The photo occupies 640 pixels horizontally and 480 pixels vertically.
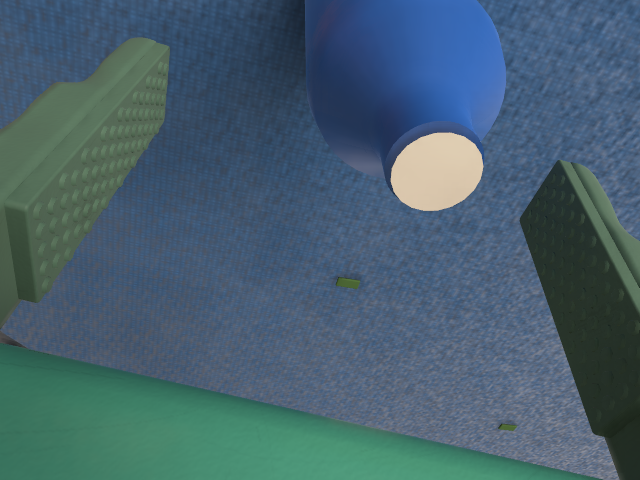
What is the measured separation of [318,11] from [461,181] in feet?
0.248

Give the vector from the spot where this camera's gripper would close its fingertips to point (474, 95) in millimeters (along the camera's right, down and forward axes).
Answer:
(27, -9, -14)

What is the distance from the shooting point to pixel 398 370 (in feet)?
1.420

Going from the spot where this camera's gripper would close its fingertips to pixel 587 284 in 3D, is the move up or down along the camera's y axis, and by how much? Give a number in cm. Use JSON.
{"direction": "down", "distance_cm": 3.7}

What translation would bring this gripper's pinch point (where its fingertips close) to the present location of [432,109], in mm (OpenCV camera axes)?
(14, -1, -30)

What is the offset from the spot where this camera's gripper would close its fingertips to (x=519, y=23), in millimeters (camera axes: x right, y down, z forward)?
(87, -79, 115)

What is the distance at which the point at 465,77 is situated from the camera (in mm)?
127

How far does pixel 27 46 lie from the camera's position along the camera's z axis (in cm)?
25.9

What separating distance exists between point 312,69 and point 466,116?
0.152ft

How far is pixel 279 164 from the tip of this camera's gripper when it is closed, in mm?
167

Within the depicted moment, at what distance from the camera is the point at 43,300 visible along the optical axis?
0.371 metres

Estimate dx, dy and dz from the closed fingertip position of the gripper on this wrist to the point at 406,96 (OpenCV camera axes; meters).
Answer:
(0.009, -0.006, -0.023)

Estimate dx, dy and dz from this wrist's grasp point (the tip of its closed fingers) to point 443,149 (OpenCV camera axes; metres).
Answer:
(0.015, 0.008, -0.033)

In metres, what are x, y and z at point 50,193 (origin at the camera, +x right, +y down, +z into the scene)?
(-0.043, -0.007, 0.084)

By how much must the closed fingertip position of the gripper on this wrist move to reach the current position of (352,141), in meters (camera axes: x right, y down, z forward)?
(-0.002, 0.001, -0.003)

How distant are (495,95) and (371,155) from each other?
0.036 m

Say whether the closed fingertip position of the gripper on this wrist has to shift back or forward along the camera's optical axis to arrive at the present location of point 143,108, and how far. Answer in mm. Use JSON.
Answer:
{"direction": "back", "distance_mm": 21}

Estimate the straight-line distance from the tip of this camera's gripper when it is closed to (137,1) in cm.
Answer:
16.5

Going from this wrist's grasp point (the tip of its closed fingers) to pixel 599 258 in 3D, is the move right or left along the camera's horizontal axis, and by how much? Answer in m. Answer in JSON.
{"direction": "right", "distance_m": 0.050}

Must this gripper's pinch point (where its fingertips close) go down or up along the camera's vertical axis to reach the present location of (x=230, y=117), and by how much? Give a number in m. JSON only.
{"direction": "up", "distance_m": 0.039}
